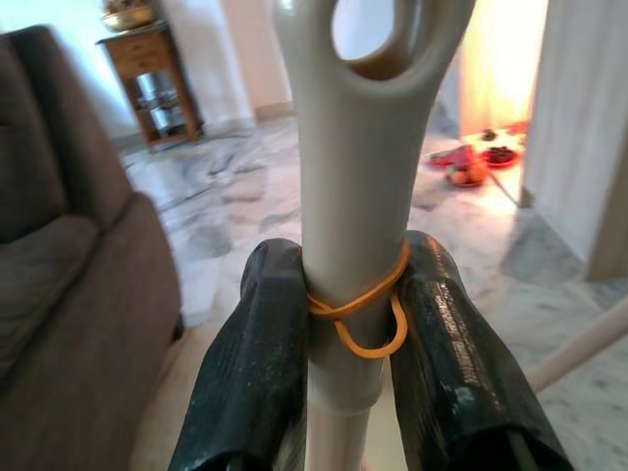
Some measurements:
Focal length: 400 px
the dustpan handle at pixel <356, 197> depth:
66 mm
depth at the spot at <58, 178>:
824 mm
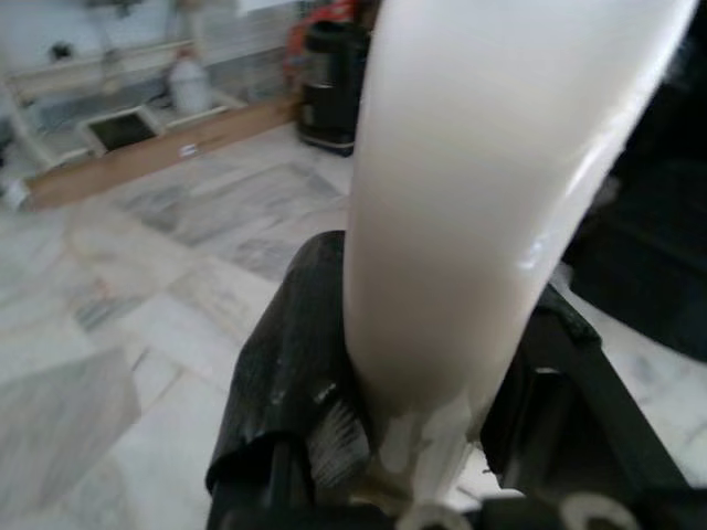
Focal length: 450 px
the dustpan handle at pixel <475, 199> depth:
69 mm
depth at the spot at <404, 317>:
83 mm
